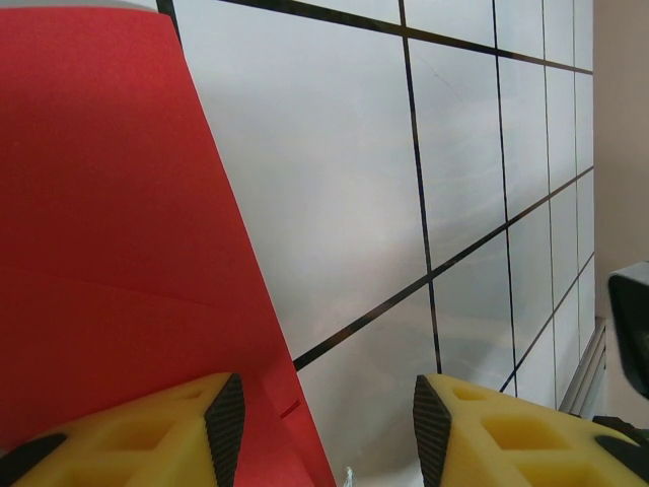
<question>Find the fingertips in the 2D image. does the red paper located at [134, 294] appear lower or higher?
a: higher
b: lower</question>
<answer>a: higher</answer>
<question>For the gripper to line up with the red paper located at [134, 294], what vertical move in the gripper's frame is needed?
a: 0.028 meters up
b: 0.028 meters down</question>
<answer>a: 0.028 meters up</answer>
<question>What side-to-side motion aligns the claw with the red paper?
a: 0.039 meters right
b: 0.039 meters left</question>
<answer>b: 0.039 meters left</answer>
